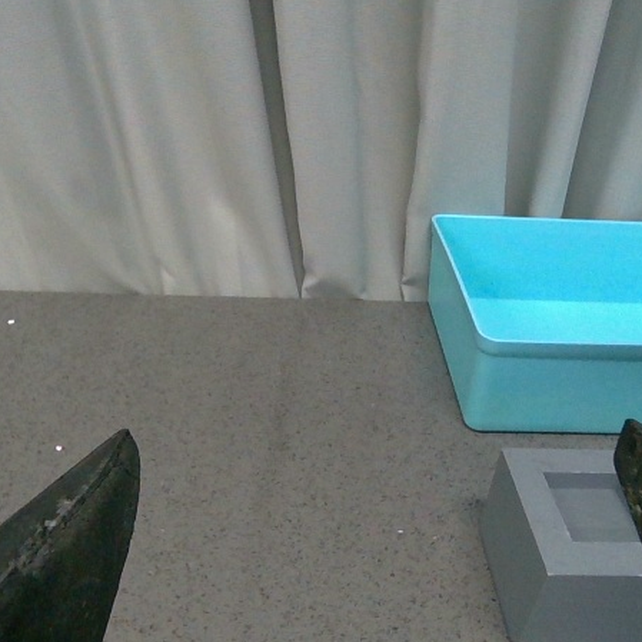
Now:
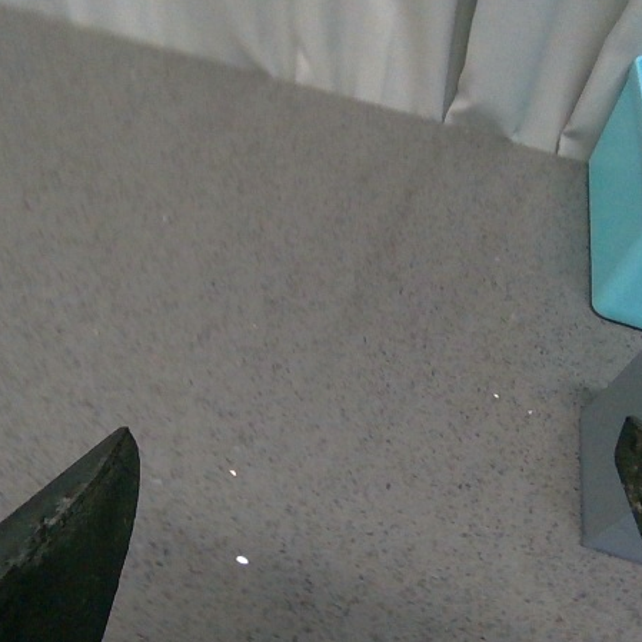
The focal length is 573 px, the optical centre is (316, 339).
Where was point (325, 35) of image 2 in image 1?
[180, 252]
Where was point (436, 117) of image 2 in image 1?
[294, 295]
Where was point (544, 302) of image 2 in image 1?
[422, 432]
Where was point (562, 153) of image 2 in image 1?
[407, 299]
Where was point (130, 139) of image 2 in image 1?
[16, 382]
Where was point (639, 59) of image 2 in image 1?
[435, 217]
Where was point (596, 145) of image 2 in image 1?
[429, 286]
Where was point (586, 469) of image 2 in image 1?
[496, 577]
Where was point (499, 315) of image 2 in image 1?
[386, 455]
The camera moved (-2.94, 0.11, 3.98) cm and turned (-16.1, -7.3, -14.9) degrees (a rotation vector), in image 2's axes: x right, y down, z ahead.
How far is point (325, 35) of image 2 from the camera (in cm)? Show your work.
Same point in image 1: (180, 252)
Lens distortion: small
With the camera's turn undone = (180, 252) rotated by (16.1, 7.3, 14.9) degrees = (296, 54)
Disparity in x = 296 − 325 = -29 px
Pixels from centre = 296 − 316 = -20 px
Depth = (focal length × move right − pixels from centre × move ahead) / disparity = (573 × (-2.94) − (-20) × 3.98) / (-29) = (-1684.62 − (-79.6)) / (-29) = -1605.02 / (-29) = 55.3 cm
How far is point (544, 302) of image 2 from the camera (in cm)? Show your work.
Same point in image 1: (422, 432)
Lens distortion: small
With the camera's turn undone = (422, 432) rotated by (16.1, 7.3, 14.9) degrees = (490, 306)
Disparity in x = 490 − 544 = -54 px
Pixels from centre = 490 − 316 = 174 px
Depth = (focal length × move right − pixels from centre × move ahead) / disparity = (573 × (-2.94) − 174 × 3.98) / (-54) = (-1684.62 − 692.52) / (-54) = -2377.14 / (-54) = 44.0 cm
